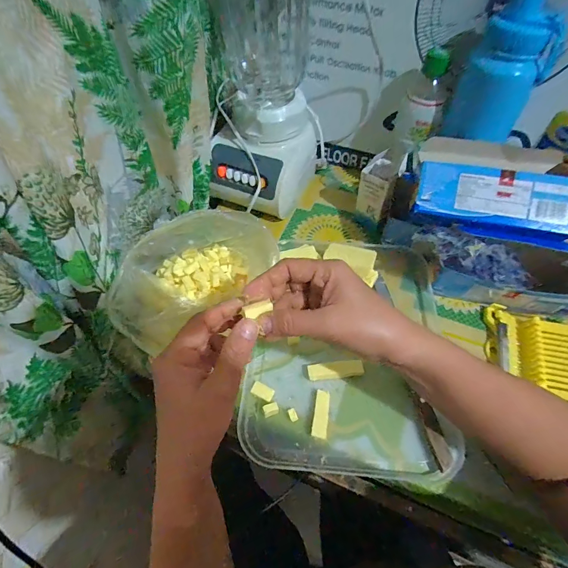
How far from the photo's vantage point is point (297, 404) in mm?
403

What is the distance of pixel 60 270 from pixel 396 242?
1.420 feet

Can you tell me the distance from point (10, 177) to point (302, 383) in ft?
1.107

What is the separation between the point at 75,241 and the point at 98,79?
0.133 m

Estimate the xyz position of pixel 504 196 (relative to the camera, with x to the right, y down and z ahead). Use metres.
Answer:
(0.251, -0.100, 0.391)

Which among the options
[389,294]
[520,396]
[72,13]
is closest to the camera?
[72,13]

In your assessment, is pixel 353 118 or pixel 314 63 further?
pixel 353 118

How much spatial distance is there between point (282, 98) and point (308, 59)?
0.266ft

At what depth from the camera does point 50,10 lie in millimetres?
234

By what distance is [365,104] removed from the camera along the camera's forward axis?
54.9 centimetres

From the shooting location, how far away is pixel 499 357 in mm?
428

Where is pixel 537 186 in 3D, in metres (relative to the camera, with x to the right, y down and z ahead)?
(0.284, -0.109, 0.384)

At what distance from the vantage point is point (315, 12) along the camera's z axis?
48.0 cm

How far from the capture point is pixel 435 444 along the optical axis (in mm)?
364

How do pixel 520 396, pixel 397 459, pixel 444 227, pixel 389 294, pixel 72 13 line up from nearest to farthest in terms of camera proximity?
pixel 72 13 → pixel 520 396 → pixel 397 459 → pixel 444 227 → pixel 389 294

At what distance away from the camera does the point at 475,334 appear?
0.454 m

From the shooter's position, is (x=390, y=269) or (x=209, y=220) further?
(x=390, y=269)

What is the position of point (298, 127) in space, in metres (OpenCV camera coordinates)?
(0.023, -0.239, 0.524)

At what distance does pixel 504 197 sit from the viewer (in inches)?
15.38

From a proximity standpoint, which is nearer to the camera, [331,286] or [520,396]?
[331,286]

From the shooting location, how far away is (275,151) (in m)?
0.517

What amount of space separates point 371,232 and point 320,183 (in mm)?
142

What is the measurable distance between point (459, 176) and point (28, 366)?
1.679ft
